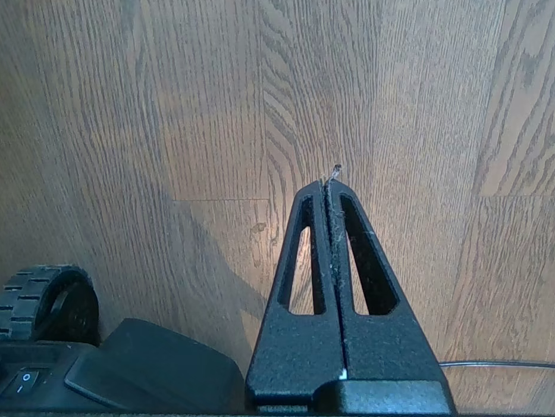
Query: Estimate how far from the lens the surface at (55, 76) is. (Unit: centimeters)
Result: The camera is separated from the surface at (55, 76) by 42.7 centimetres.
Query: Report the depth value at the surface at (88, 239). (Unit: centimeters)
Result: The estimated depth of the surface at (88, 239) from the camera is 51.4 centimetres.
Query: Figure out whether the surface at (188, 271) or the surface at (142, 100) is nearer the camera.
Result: For the surface at (142, 100) versus the surface at (188, 271), closer to the camera is the surface at (142, 100).
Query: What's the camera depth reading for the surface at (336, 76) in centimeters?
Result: Relative to the camera, the surface at (336, 76) sits at a depth of 40.6 centimetres.
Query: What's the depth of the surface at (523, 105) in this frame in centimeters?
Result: The camera is separated from the surface at (523, 105) by 40.6 centimetres.
